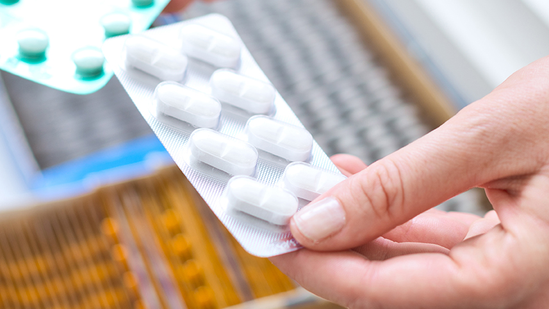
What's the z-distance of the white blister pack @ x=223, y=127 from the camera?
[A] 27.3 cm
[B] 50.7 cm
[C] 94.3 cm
[A]
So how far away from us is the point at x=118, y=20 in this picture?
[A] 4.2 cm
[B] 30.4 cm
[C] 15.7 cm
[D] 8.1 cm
[B]
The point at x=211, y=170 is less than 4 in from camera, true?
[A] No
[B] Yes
[A]
